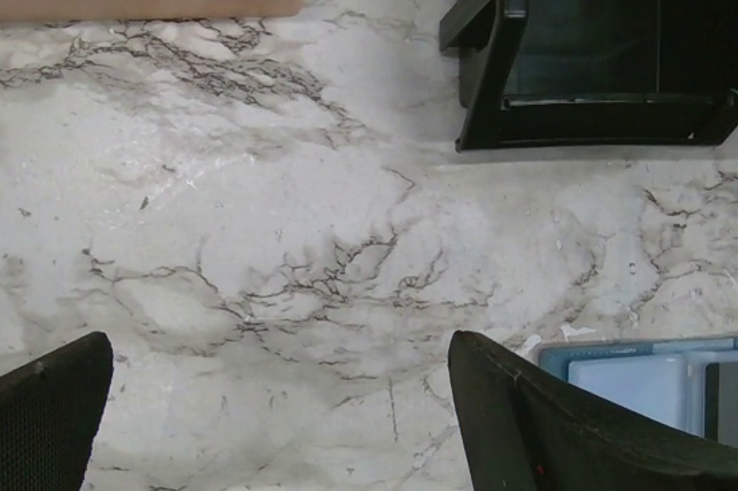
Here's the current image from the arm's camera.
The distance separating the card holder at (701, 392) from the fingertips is 25 centimeters.
